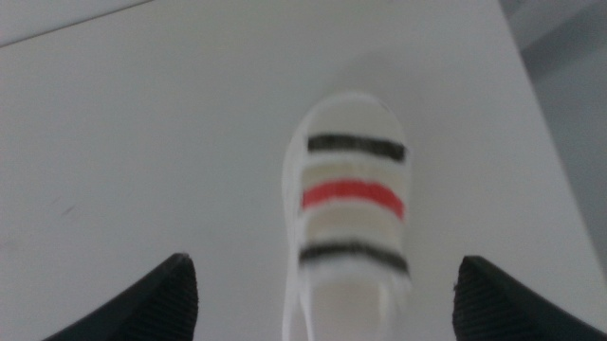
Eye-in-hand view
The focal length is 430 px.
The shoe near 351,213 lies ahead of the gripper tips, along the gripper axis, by 48 mm.
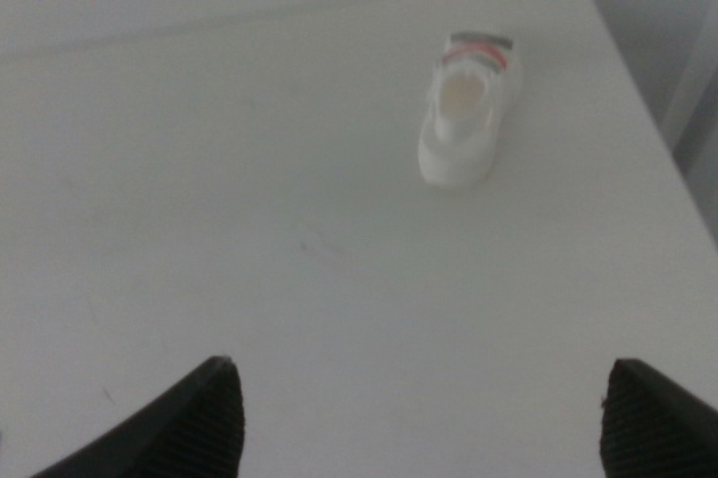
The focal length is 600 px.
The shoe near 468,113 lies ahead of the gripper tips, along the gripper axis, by 271 mm.
